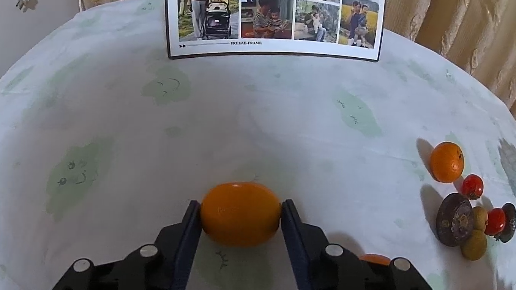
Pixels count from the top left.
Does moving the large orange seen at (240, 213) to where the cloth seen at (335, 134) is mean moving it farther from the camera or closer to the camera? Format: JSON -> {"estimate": "farther"}
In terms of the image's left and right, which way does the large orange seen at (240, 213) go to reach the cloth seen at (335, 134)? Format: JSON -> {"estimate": "right"}
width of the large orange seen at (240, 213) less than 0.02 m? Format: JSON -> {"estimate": false}
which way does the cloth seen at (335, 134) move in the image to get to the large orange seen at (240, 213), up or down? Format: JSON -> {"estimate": "down"}
